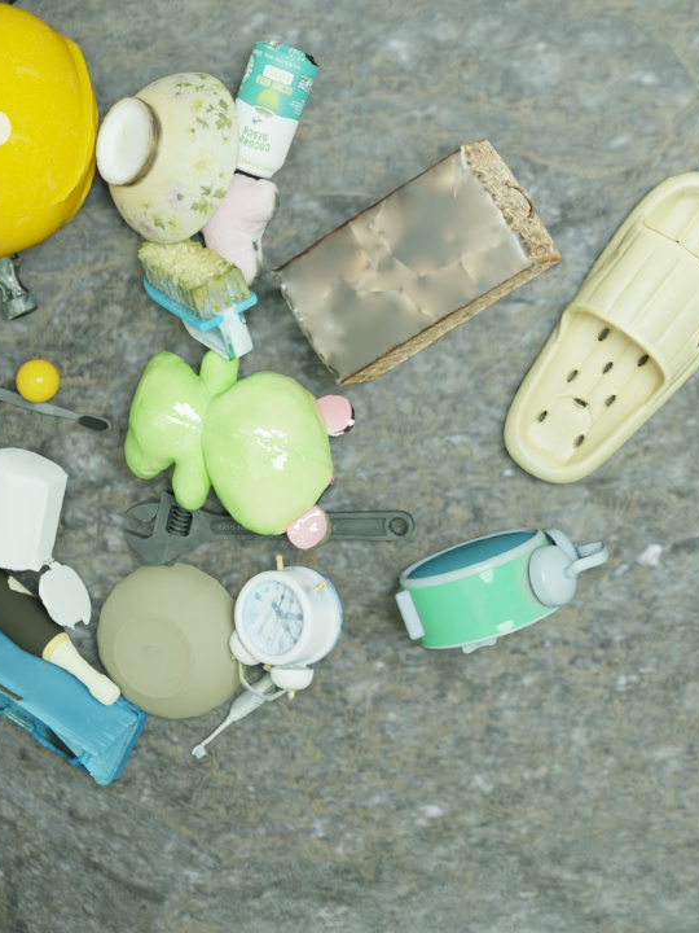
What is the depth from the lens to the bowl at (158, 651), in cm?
111.0
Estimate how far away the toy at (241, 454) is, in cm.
100.7
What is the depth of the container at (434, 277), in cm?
92.4
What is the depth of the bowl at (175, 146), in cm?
98.2
